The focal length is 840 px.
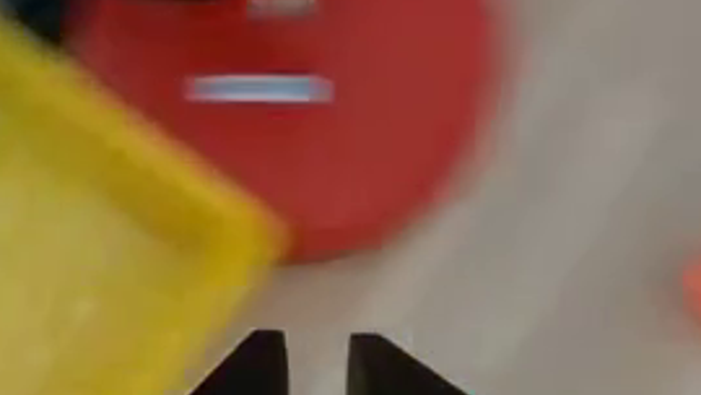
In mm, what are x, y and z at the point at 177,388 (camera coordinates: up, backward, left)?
(-60, -259, 55)

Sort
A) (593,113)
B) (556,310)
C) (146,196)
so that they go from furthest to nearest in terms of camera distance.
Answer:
(593,113)
(556,310)
(146,196)

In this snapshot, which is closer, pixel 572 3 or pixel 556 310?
pixel 556 310

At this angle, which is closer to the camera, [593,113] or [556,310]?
[556,310]

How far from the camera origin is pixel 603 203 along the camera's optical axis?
0.957 feet

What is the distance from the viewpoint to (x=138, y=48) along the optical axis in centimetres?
27.4

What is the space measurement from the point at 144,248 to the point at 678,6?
0.685 ft

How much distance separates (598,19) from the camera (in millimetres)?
318

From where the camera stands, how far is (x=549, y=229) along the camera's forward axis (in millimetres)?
288

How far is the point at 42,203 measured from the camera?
0.895 feet

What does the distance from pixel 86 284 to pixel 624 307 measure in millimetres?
173

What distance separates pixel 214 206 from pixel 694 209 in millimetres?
162

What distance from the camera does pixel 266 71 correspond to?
0.27 m

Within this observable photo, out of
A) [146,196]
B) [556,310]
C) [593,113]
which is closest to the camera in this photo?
[146,196]

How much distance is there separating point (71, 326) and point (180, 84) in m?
0.09

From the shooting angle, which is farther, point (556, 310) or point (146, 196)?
point (556, 310)

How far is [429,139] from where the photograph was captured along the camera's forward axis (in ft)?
0.89

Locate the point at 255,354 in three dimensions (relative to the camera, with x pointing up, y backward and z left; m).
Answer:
(-0.018, -0.095, 0.011)

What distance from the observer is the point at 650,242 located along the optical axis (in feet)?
0.94

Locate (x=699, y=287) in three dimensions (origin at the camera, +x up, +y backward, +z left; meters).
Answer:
(-0.028, -0.273, -0.105)

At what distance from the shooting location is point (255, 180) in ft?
0.86

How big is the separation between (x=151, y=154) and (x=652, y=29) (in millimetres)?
188

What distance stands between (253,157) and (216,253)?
0.03m
